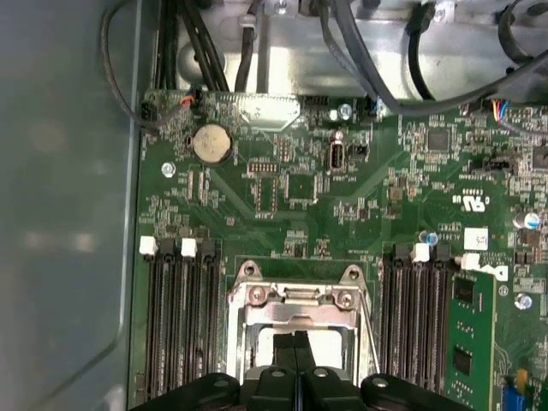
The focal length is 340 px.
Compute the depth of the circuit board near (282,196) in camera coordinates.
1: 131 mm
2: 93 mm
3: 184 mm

3: 184 mm

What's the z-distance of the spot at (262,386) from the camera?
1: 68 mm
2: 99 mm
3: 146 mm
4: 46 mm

2: 99 mm

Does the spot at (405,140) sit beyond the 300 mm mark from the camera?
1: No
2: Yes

1: No

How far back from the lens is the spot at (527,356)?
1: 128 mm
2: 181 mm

2: 181 mm

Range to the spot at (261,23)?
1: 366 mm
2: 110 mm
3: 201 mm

3: 201 mm

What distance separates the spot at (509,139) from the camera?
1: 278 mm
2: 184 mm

2: 184 mm

